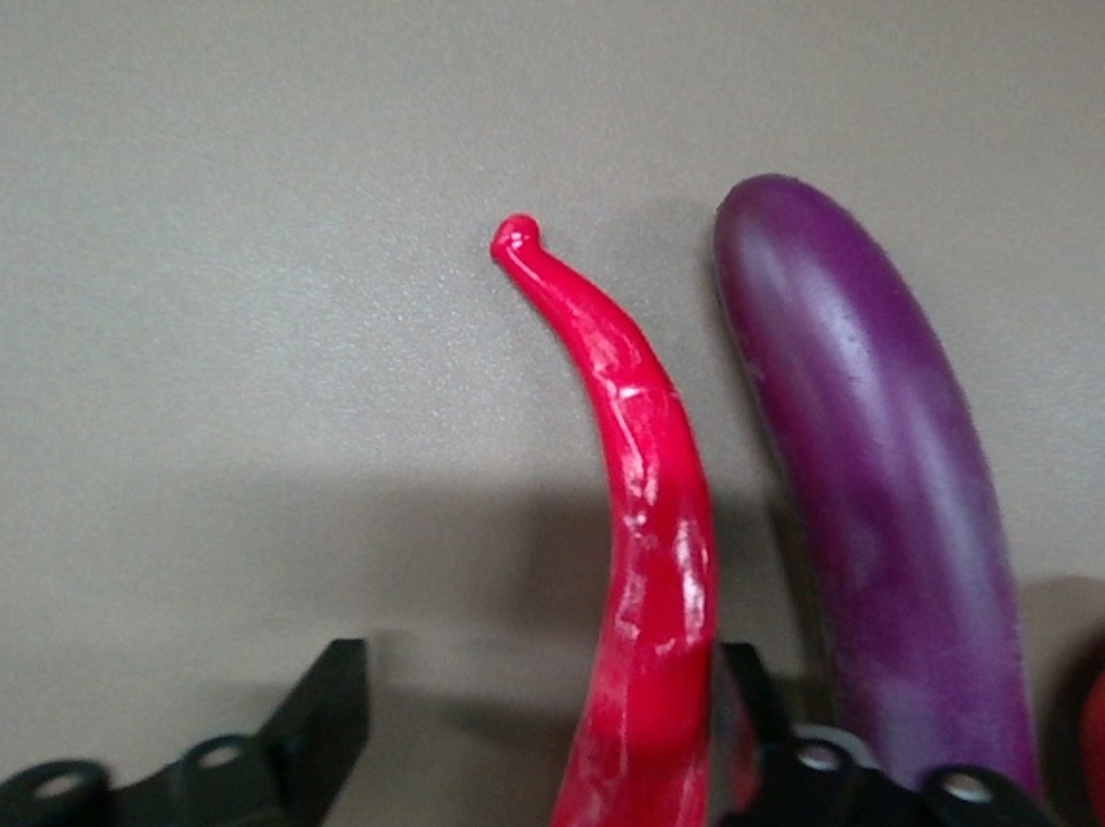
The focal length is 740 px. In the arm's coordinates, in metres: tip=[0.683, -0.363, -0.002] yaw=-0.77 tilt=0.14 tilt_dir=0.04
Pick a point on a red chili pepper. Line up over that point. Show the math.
Red chili pepper: at (636, 764)
Spot straight below the gripper: (542, 659)
Gap right in the image ≈ 0.018 m
Gap up in the image ≈ -0.013 m
Image right, in the arm's axes = (cos(yaw), sin(yaw)) = (cos(-0.77), sin(-0.77)) = (0.718, -0.696)
Image up, in the arm's axes = (-sin(yaw), cos(yaw)) = (0.696, 0.718)
Move = gap right × image right + gap up × image up = 0.018 × (0.718, -0.696) + (-0.013) × (0.696, 0.718) = (0.004, -0.022) m
Goal = tip + move = (0.683, -0.363) + (0.004, -0.022) = (0.687, -0.385) m
Length of the move = √(0.004² + (-0.022)²) = 0.022 m
Already lined up (within 0.02 m)? 0.022 ≥ 0.02, so no
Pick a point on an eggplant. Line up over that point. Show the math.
Eggplant: at (862, 408)
Spot straight below the gripper: (542, 659)
Gap right in the image ≈ 0.062 m
Gap up in the image ≈ 0.056 m
Image right, in the arm's axes = (cos(yaw), sin(yaw)) = (cos(-0.77), sin(-0.77)) = (0.718, -0.696)
Image up, in the arm's axes = (-sin(yaw), cos(yaw)) = (0.696, 0.718)
Move = gap right × image right + gap up × image up = 0.062 × (0.718, -0.696) + 0.056 × (0.696, 0.718) = (0.083, -0.003) m
Goal = tip + move = (0.683, -0.363) + (0.083, -0.003) = (0.766, -0.366) m
Length of the move = √(0.083² + (-0.003)²) = 0.083 m
Already lined up (within 0.02 m)? 0.083 ≥ 0.02, so no
